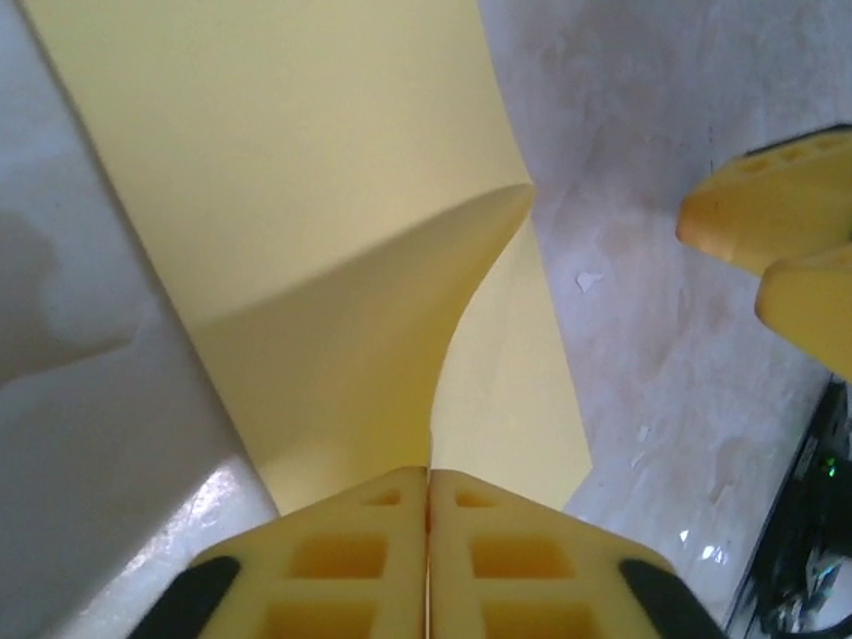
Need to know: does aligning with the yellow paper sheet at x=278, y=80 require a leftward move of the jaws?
yep
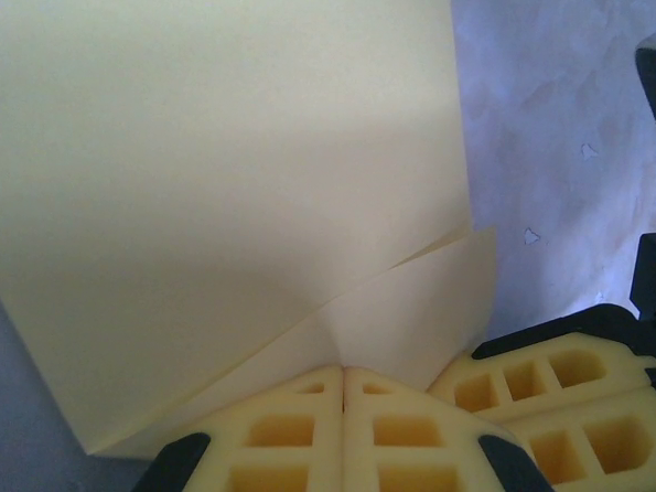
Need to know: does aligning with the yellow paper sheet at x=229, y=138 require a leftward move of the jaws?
yep
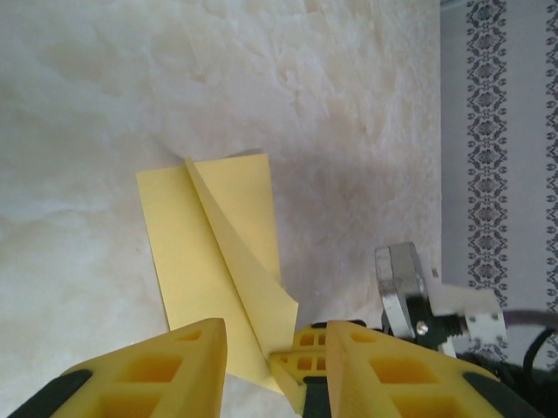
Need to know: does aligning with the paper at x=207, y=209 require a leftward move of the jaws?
yep
